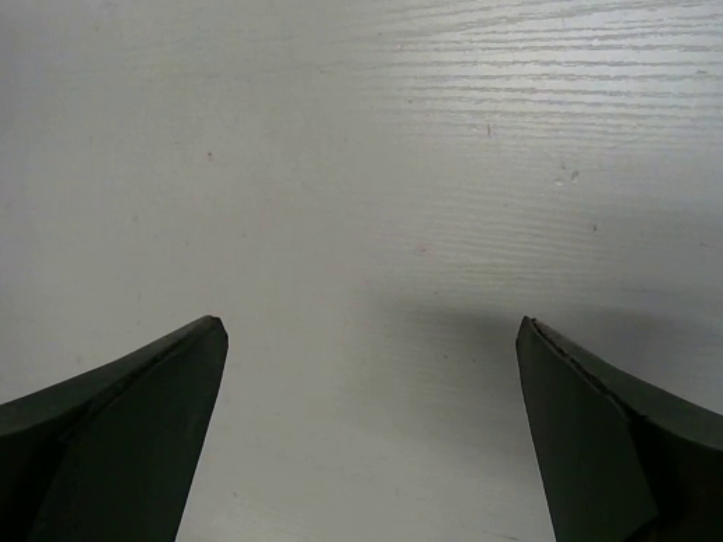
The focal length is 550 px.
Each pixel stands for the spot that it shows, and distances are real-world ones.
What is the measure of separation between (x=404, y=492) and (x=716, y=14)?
9.99 inches

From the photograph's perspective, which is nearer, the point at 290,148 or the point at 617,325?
the point at 617,325

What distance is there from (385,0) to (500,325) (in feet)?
0.502

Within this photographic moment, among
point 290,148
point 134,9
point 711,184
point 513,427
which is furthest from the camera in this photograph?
point 134,9

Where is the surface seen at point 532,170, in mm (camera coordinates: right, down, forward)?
(72, -42, 225)

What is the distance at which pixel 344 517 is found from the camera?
1.010 feet

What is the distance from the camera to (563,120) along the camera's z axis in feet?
0.707

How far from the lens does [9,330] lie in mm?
412

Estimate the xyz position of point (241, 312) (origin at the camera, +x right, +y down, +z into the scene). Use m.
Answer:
(-0.067, 0.023, 0.310)

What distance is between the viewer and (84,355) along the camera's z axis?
37.9cm

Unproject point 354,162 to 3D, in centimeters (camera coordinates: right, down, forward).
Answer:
(-0.3, -5.2, 26.1)

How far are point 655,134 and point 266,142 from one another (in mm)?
179

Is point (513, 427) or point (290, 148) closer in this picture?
point (513, 427)

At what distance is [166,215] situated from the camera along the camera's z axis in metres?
0.320

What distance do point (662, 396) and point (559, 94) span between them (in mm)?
158

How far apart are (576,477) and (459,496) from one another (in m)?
0.186

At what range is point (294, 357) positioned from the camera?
30.0 centimetres

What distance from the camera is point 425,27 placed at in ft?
0.763

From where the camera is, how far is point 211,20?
0.920ft

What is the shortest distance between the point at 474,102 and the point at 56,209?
0.280 m

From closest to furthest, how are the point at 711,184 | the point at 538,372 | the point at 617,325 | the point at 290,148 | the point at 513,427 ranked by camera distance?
1. the point at 538,372
2. the point at 711,184
3. the point at 617,325
4. the point at 513,427
5. the point at 290,148

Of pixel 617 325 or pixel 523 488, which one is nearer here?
pixel 617 325

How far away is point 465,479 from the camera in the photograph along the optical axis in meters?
0.268
